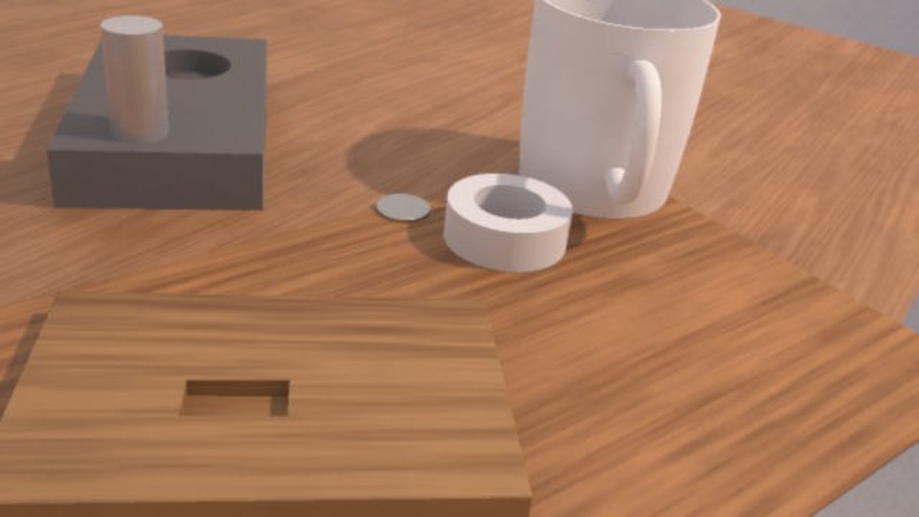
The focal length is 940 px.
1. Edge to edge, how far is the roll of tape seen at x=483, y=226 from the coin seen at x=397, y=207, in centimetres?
1.0
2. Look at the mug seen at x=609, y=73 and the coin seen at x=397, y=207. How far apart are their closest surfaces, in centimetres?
5.5
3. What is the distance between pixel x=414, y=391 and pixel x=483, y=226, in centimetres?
10.3
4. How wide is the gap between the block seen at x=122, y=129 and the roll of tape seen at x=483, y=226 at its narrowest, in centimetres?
8.2
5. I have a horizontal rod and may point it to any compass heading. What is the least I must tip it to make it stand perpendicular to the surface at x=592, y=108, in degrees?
1
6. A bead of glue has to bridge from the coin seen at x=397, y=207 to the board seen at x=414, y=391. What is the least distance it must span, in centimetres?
7.6
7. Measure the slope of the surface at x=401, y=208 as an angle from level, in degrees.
0
